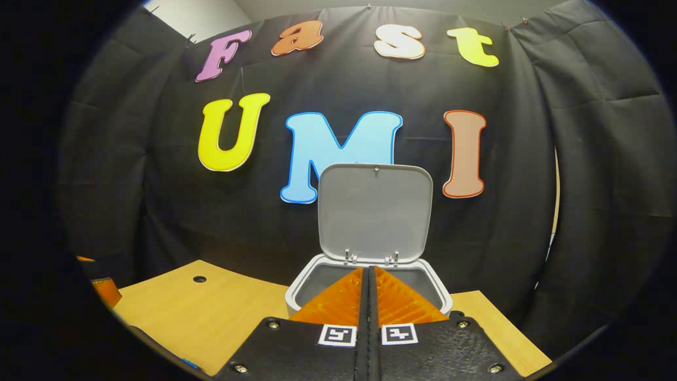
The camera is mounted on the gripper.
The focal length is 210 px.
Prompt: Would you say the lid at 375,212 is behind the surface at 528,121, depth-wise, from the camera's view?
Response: no

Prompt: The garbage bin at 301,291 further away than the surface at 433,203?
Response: no

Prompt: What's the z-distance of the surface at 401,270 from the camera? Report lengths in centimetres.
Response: 34.7 cm

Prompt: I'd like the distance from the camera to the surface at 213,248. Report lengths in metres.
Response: 0.694 m

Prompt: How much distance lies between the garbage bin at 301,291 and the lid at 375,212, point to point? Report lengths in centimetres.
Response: 18.7 cm

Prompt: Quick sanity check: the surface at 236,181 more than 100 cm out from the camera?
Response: no

